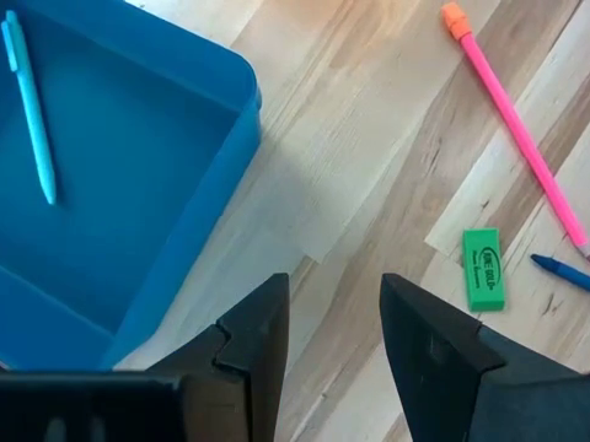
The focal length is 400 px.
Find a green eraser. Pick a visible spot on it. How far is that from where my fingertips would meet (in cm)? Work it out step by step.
Where the fingertips would meet: pixel (342, 293), depth ≈ 11.0 cm
Green eraser: pixel (483, 267), depth ≈ 23.5 cm
Forward = object depth - fingertip depth = 23.5 - 11.0 = 12.5 cm
Right of the fingertips ≈ 9.5 cm
Down from the fingertips ≈ 0.6 cm
Total distance = sqrt(forward^2 + right^2 + down^2) = sqrt(12.5^2 + 9.5^2 + 0.6^2) = 15.7 cm
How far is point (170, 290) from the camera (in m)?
0.235
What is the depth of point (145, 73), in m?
0.268
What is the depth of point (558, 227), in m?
0.236
